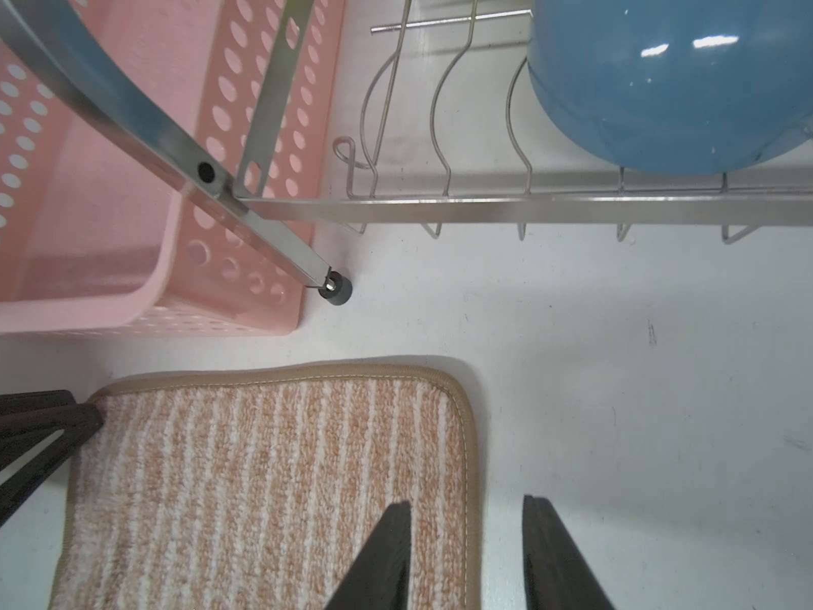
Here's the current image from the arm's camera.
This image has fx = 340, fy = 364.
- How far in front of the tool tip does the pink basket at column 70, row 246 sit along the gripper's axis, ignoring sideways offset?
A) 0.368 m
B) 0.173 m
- B)
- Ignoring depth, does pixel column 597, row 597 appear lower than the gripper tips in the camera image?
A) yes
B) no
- A)
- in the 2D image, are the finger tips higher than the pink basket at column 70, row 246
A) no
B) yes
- A)
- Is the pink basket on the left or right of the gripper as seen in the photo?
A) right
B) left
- B)
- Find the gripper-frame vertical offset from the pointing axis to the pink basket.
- 0.018 m up
